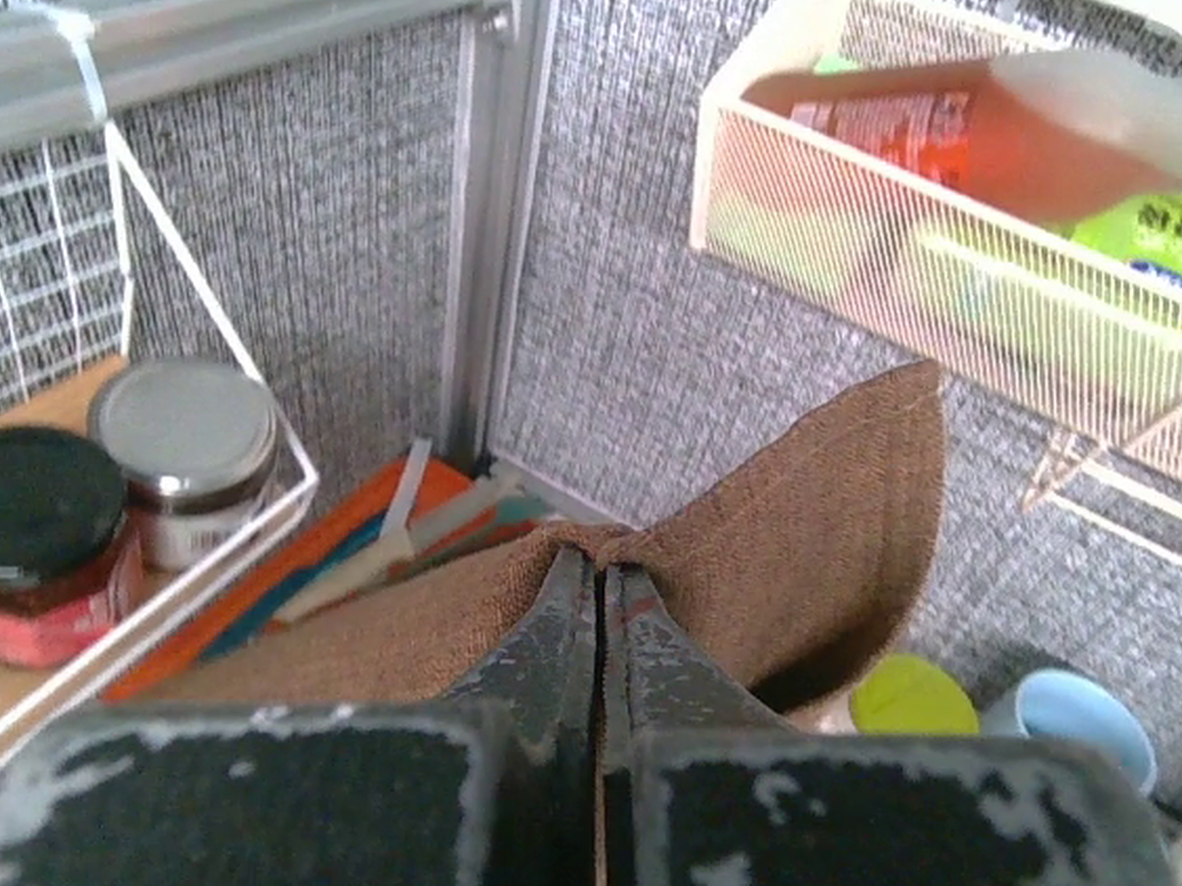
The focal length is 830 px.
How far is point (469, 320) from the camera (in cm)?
63.6
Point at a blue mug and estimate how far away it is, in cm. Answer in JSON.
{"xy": [1052, 704], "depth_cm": 55.1}
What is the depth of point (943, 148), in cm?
27.3
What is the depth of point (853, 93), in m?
0.287
